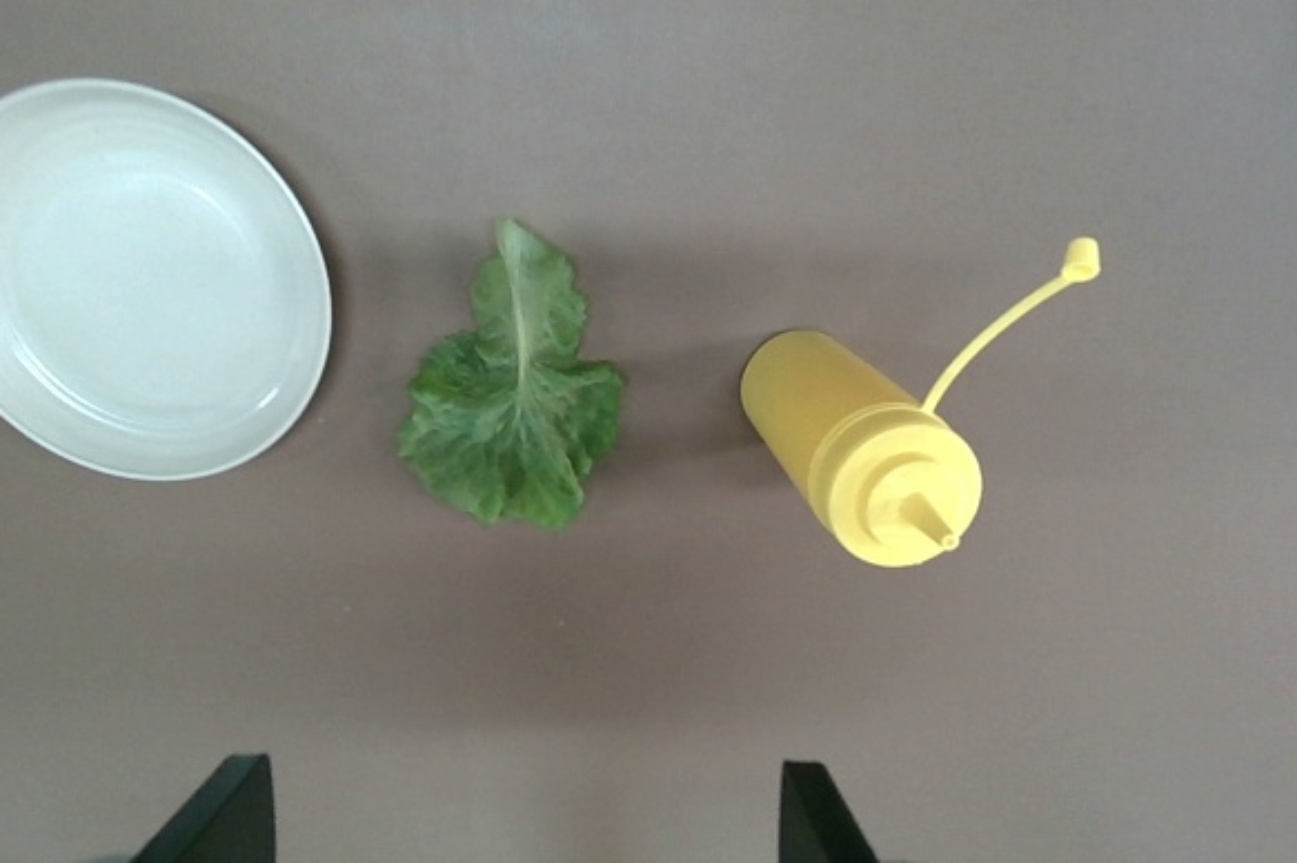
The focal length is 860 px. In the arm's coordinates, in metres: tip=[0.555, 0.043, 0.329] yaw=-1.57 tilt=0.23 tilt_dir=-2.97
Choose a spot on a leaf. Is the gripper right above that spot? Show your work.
Leaf: at (515, 397)
Spot straight below the gripper: (542, 383)
Gap right in the image: about -0.015 m
Gap up in the image: about -0.008 m
Image right, in the arm's axes = (cos(yaw), sin(yaw)) = (cos(-1.57), sin(-1.57)) = (0.001, -1.000)
Image up, in the arm's axes = (-sin(yaw), cos(yaw)) = (1.000, 0.001)
Move = gap right * image right + gap up * image up = -0.015 * (0.001, -1.000) + (-0.008) * (1.000, 0.001) = (-0.008, 0.015) m
Goal = tip + move = (0.555, 0.043) + (-0.008, 0.015) = (0.547, 0.058) m
Length of the move = sqrt((-0.008)^2 + 0.015^2) = 0.017 m
Lined up (within 0.02 m)? 0.017 < 0.02, so yes
